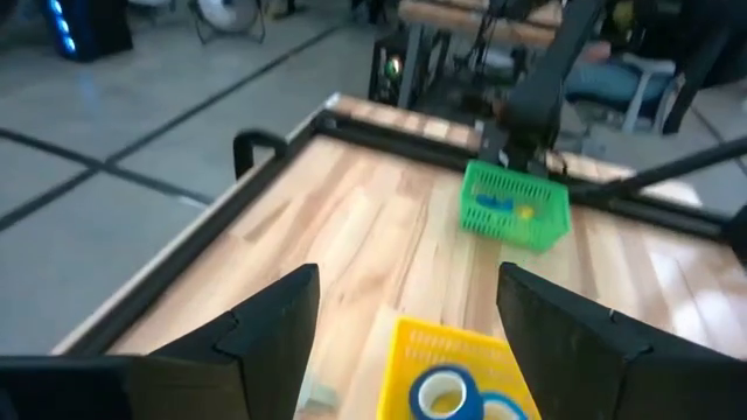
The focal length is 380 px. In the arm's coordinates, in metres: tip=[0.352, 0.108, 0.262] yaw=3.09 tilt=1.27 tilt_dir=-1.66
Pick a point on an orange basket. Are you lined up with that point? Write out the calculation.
Orange basket: pixel (428, 344)
Going straight down, the gripper lands: below the image
Offset right in the image ~ 0.067 m
Offset up in the image ~ 0.139 m
Image right, in the arm's axes = (cos(yaw), sin(yaw)) = (cos(3.09), sin(3.09)) = (-0.999, 0.052)
Image up, in the arm's axes = (-sin(yaw), cos(yaw)) = (-0.052, -0.999)
Move = offset right * image right + offset up * image up = 0.067 * (-0.999, 0.052) + 0.139 * (-0.052, -0.999) = (-0.074, -0.135) m
Target = tip + move = (0.352, 0.108) + (-0.074, -0.135) = (0.278, -0.027) m
Length of the move = sqrt((-0.074)**2 + (-0.135)**2) = 0.154 m
Lined up (within 0.02 m)? 0.154 >= 0.02, so no
